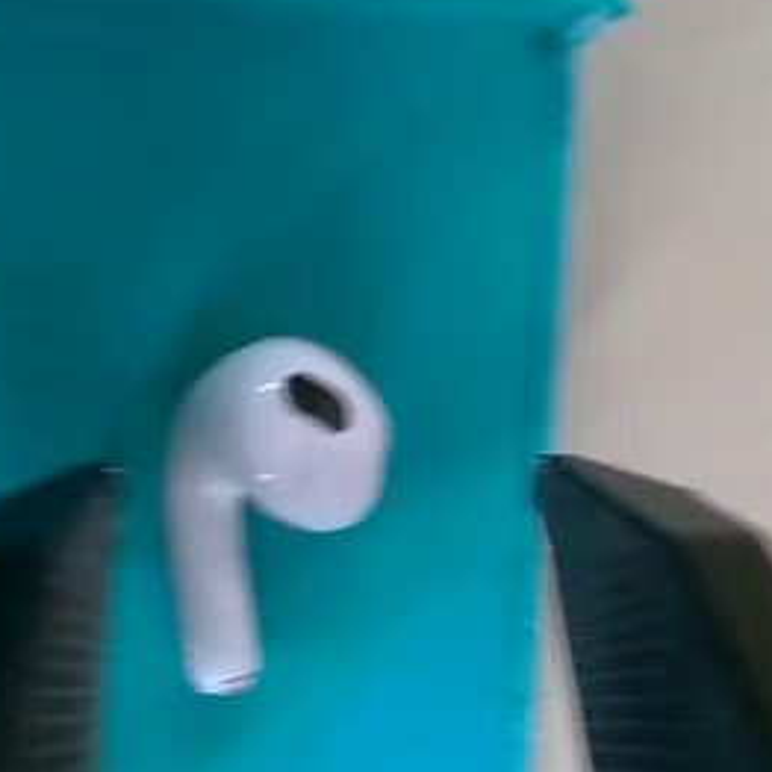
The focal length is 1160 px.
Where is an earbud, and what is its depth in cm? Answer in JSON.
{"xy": [284, 434], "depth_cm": 9.9}
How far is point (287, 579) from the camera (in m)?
0.11
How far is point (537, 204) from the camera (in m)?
0.11
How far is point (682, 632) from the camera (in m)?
0.07
